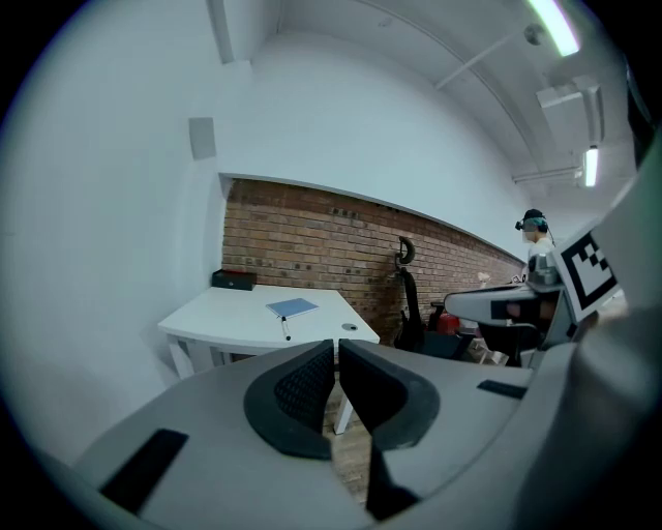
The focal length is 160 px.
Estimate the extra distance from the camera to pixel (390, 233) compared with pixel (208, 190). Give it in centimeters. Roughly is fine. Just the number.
54
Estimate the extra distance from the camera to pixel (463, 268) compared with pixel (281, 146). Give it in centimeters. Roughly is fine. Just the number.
78
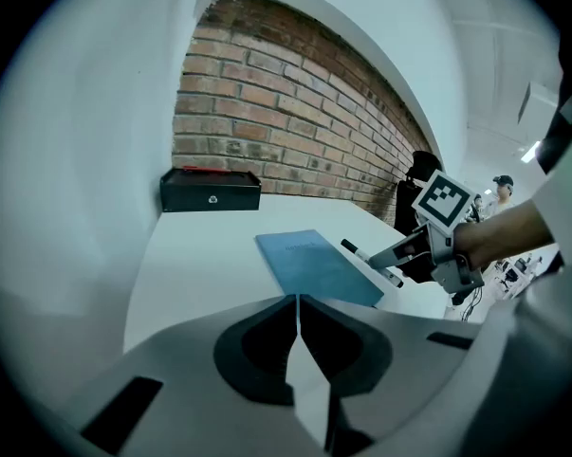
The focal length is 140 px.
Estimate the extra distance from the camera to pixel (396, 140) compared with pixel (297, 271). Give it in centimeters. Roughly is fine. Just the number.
47
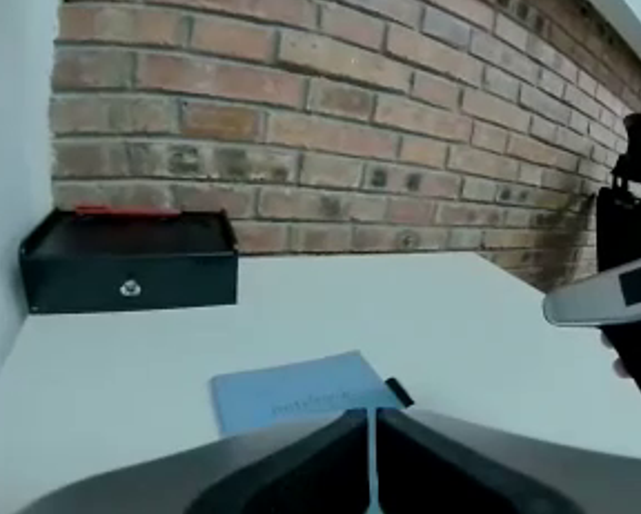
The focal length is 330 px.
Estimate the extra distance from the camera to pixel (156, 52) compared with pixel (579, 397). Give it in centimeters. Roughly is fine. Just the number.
8
